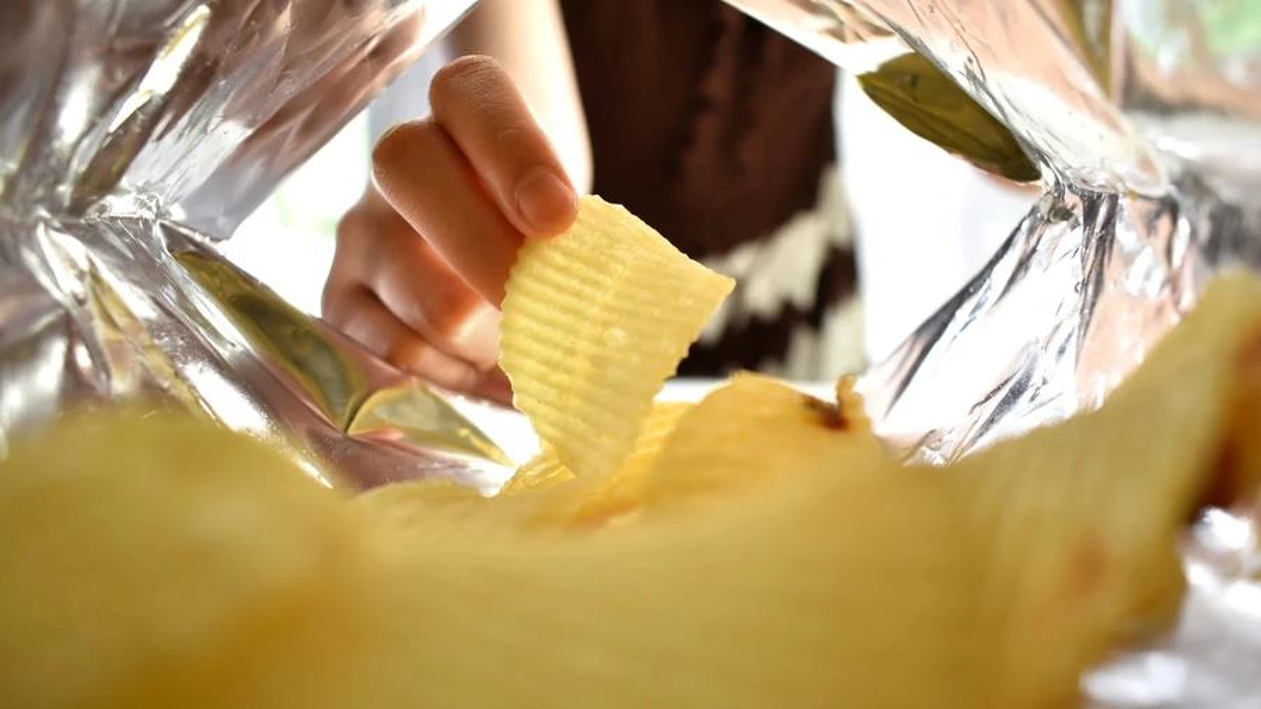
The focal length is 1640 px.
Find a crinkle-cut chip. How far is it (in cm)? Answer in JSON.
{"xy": [598, 331], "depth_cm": 32.4}
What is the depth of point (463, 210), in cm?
43.5
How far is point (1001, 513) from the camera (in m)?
0.235
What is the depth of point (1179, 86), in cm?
27.2
